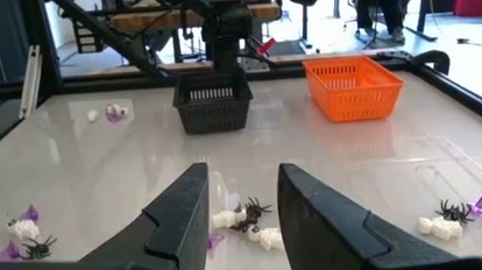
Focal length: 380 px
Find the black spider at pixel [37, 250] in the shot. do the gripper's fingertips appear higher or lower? Higher
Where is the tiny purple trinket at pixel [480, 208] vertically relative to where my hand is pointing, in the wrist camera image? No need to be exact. 15 cm down
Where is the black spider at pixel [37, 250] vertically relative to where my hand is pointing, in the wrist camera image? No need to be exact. 18 cm down
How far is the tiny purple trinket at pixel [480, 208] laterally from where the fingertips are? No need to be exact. 24 cm to the right
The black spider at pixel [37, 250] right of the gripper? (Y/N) N
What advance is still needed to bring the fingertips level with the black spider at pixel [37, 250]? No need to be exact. Approx. 19 cm
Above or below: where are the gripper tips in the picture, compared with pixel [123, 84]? Below
